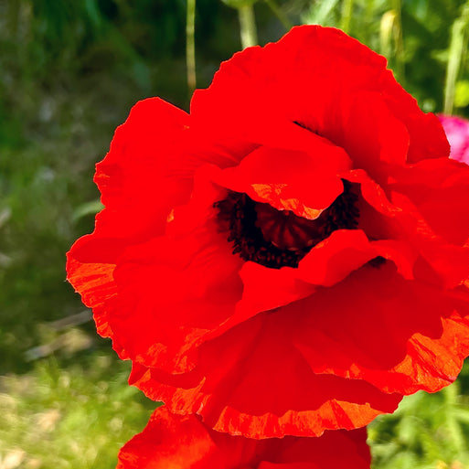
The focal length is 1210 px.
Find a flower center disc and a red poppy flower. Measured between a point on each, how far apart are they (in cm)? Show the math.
Flower center disc: pixel (282, 227), depth ~ 37.3 cm
Red poppy flower: pixel (298, 242), depth ~ 37.2 cm
Difference across the image ~ 0.7 cm
Depth difference = 37.3 - 37.2 = 0.1 cm
Total distance = sqrt(difference across the image**2 + depth difference**2) = sqrt(0.7**2 + 0.1**2) = 0.7 cm
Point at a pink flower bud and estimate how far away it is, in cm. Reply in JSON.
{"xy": [466, 141], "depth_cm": 48.7}
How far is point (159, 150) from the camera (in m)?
0.357
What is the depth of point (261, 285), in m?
0.344
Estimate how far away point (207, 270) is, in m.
0.375
